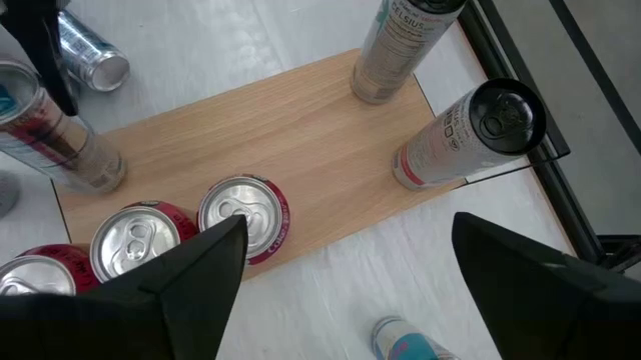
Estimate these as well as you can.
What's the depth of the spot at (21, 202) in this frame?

I'd estimate 35.2 cm.

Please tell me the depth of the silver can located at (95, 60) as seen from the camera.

The silver can located at (95, 60) sits about 33.9 cm away.

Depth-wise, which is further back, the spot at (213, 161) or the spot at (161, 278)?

The spot at (213, 161) sits farther back.

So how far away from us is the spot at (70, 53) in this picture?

Looks like 34.1 cm.

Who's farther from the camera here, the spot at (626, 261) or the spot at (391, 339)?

I'd go with the spot at (626, 261).

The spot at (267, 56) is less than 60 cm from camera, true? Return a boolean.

true

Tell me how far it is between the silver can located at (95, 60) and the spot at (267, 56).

Estimated: 19.0 cm.

